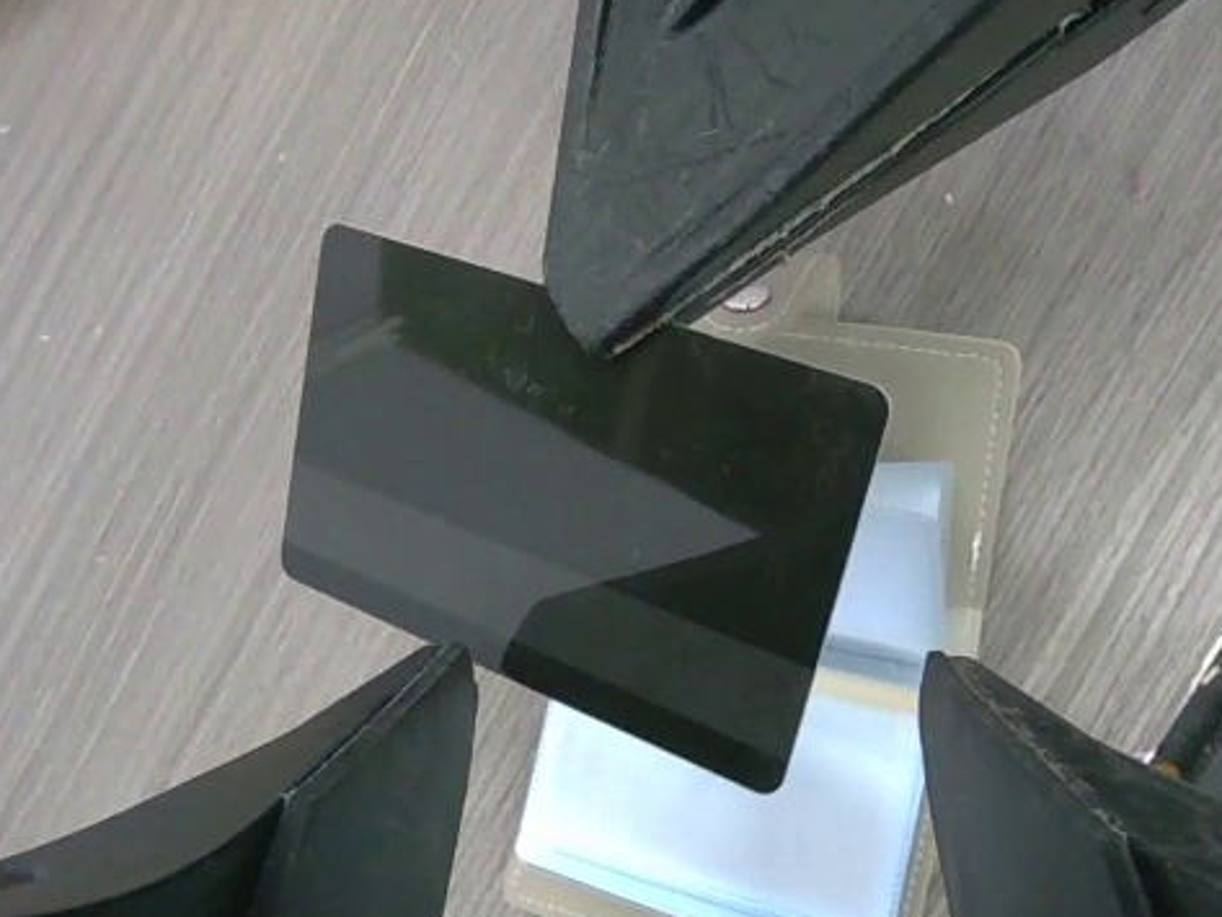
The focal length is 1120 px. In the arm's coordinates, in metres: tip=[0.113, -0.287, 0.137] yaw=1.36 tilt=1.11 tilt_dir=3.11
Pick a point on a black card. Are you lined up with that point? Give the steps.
Black card: pixel (572, 510)
Spot straight below the gripper: (688, 683)
Offset right in the image: about -0.009 m
Offset up in the image: about 0.020 m
Image right, in the arm's axes = (cos(yaw), sin(yaw)) = (cos(1.36), sin(1.36)) = (0.209, 0.978)
Image up, in the arm's axes = (-sin(yaw), cos(yaw)) = (-0.978, 0.209)
Move = offset right * image right + offset up * image up = -0.009 * (0.209, 0.978) + 0.020 * (-0.978, 0.209) = (-0.021, -0.005) m
Target = tip + move = (0.113, -0.287) + (-0.021, -0.005) = (0.092, -0.292) m
Length of the move = sqrt((-0.021)^2 + (-0.005)^2) = 0.022 m
Lined up (within 0.02 m)? 0.022 >= 0.02, so no
